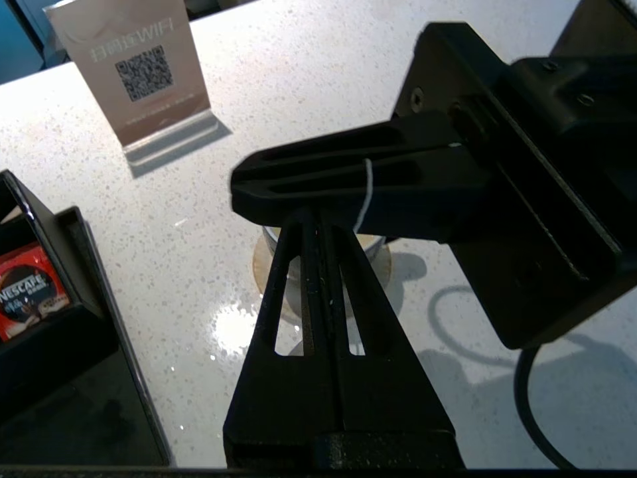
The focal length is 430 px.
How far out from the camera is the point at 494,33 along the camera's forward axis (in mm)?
536

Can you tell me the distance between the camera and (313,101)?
1.572 ft

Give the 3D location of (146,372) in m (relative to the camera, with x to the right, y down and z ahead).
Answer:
(-0.140, 0.109, 0.338)

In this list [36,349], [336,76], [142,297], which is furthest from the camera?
[336,76]

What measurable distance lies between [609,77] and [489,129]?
0.037 m

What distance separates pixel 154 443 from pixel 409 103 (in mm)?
292

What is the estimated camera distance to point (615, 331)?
1.191 ft

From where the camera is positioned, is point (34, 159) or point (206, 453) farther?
point (34, 159)

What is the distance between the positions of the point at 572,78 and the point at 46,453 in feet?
1.269

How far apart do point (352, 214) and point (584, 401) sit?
0.996 feet

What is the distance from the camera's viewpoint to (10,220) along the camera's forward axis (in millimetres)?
298

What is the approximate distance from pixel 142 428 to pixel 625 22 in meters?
0.438

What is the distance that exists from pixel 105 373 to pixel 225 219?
169 millimetres

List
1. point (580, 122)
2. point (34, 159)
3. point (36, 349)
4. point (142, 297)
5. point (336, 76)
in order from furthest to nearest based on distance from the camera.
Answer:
1. point (336, 76)
2. point (34, 159)
3. point (142, 297)
4. point (36, 349)
5. point (580, 122)

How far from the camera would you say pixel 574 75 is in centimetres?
13.4

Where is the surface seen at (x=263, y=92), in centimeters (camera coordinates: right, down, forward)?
(-6.3, -16.5, 48.4)

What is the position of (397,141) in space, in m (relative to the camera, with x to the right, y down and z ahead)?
(0.026, -0.032, 0.147)

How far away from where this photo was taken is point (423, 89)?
0.172 m

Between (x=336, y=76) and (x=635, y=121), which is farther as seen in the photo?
(x=336, y=76)

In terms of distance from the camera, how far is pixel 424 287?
37.8cm

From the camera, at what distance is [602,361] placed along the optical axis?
1.154ft

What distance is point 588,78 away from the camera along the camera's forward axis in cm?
13.4

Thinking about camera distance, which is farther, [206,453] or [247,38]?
[247,38]
